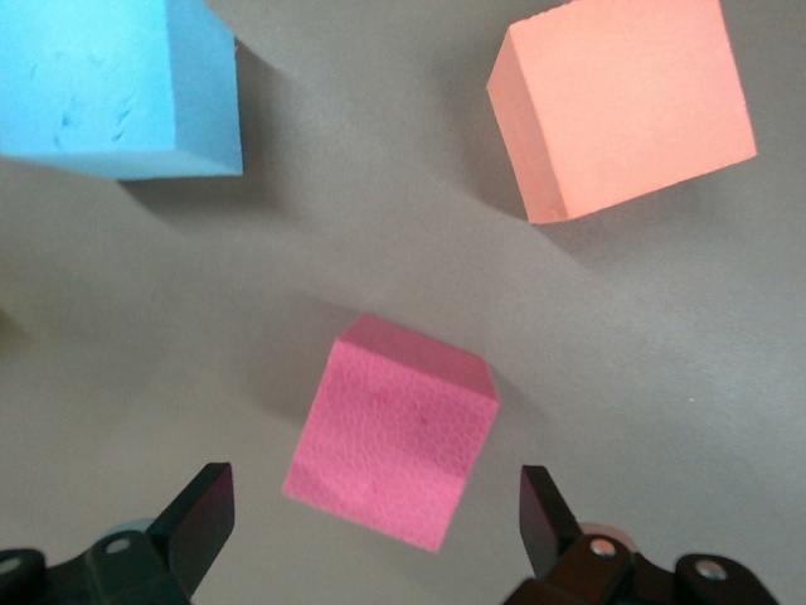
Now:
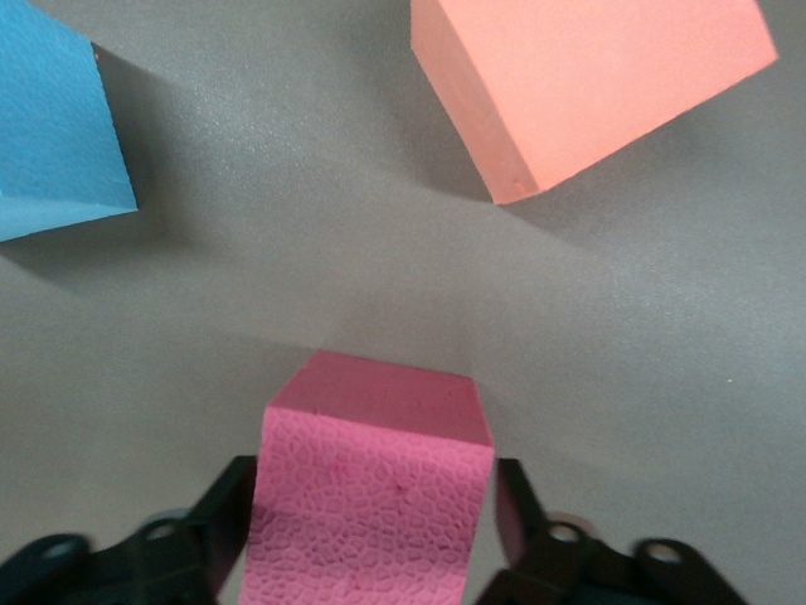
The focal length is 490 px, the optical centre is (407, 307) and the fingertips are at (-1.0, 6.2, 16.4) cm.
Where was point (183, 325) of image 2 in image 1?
[260, 273]
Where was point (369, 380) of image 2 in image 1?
[406, 341]
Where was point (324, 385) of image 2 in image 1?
[375, 335]
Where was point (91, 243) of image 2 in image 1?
[199, 194]
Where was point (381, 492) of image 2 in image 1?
[409, 421]
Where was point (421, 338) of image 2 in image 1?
[449, 319]
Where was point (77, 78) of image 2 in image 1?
[222, 64]
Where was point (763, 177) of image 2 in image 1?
[747, 240]
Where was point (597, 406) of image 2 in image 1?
[581, 401]
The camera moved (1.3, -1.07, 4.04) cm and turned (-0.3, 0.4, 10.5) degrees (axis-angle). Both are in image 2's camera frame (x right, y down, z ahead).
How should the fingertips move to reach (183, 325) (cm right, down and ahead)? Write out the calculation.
Same point in image 1: (260, 273)
Lens distortion: small
Without the rotation = (260, 273) rotated by (0.3, -0.4, -10.5) degrees = (252, 298)
Disparity in x = 252 − 183 = 69 px
Pixels from centre = 252 − 407 = -155 px
Depth = (focal length × move right − pixels from centre × move ahead) / disparity = (490 × 1.3 − (-155) × 4.04) / 69 = (637 − (-626.2)) / 69 = 1263.2 / 69 = 18.3 cm
Right of the camera = (x − centre x) × depth / focal length = (183 − 407) × 18.3 / 490 = -8.4 cm
Down from the camera = (y − centre y) × depth / focal length = (325 − 307) × 18.3 / 490 = 0.7 cm
From the fingertips = (right, down, depth) − fingertips = (-8.4, 0.7, 18.3) − (-1.0, 6.2, 16.4) = (-7.4, -5.5, 1.9) cm
If I closed now, would that point be between the fingertips? no
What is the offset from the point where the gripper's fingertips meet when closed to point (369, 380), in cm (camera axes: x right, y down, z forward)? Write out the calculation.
Same point in image 1: (406, 341)
Lens distortion: small
Without the rotation = (406, 341) rotated by (0.3, -0.4, -10.5) degrees = (409, 338)
Disparity in y = 338 − 380 = -42 px
Pixels from centre = 338 − 307 = 31 px
Depth = (focal length × move down − pixels from centre × move ahead) / disparity = (490 × (-1.07) − 31 × 4.04) / (-42) = (-524.3 − 125.24) / (-42) = -649.54 / (-42) = 15.5 cm
Right of the camera = (x − centre x) × depth / focal length = (369 − 407) × 15.5 / 490 = -1.2 cm
Down from the camera = (y − centre y) × depth / focal length = (380 − 307) × 15.5 / 490 = 2.3 cm
From the fingertips = (right, down, depth) − fingertips = (-1.2, 2.3, 15.5) − (-1.0, 6.2, 16.4) = (-0.2, -3.9, -0.9) cm
If I closed now, would that point be between the fingertips? no
